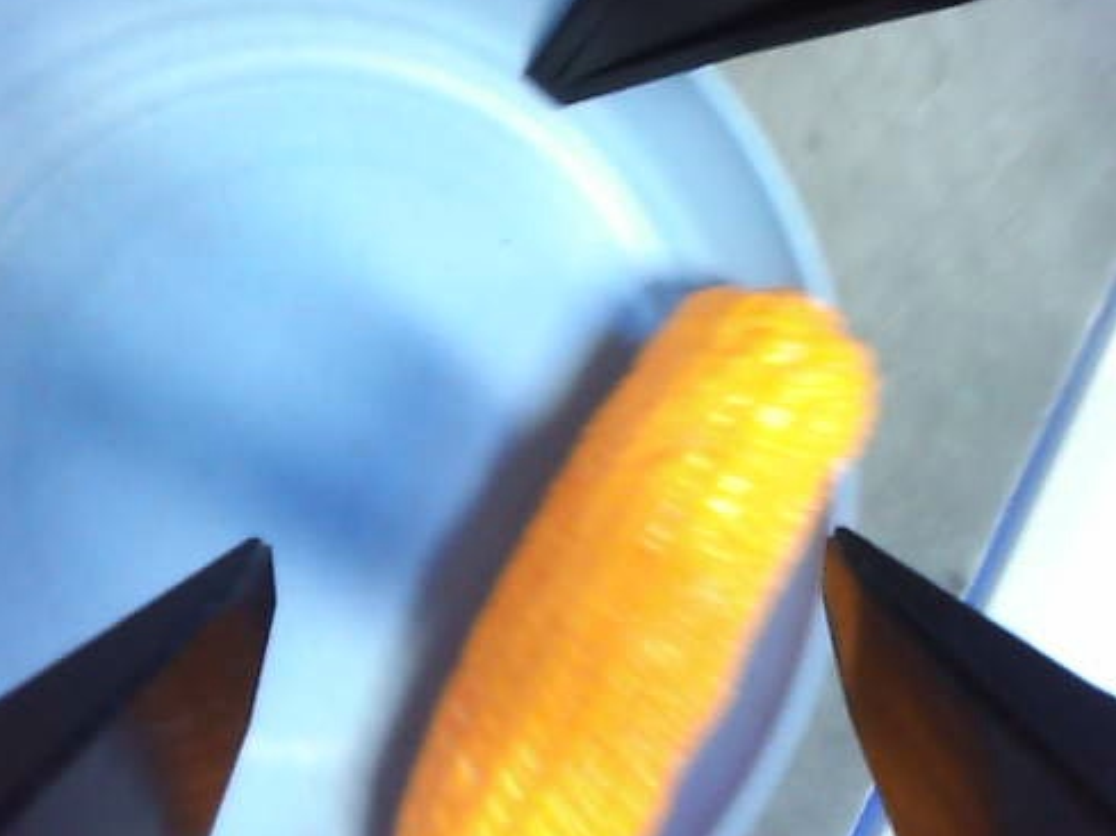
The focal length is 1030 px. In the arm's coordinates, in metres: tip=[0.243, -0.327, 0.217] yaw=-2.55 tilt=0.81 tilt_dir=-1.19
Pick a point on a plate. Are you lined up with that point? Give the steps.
Plate: pixel (319, 219)
Where the gripper would land, going straight down: (412, 692)
Error right in the image ≈ -0.035 m
Error up in the image ≈ 0.092 m
Image right, in the arm's axes = (cos(yaw), sin(yaw)) = (cos(-2.55), sin(-2.55)) = (-0.830, -0.558)
Image up, in the arm's axes = (-sin(yaw), cos(yaw)) = (0.558, -0.830)
Move = error right × image right + error up × image up = -0.035 × (-0.830, -0.558) + 0.092 × (0.558, -0.830) = (0.080, -0.057) m
New position = tip + move = (0.243, -0.327) + (0.080, -0.057) = (0.323, -0.384) m
Distance to move = √(0.080² + (-0.057)²) = 0.098 m
Lined up (within 0.02 m)? 0.098 ≥ 0.02, so no
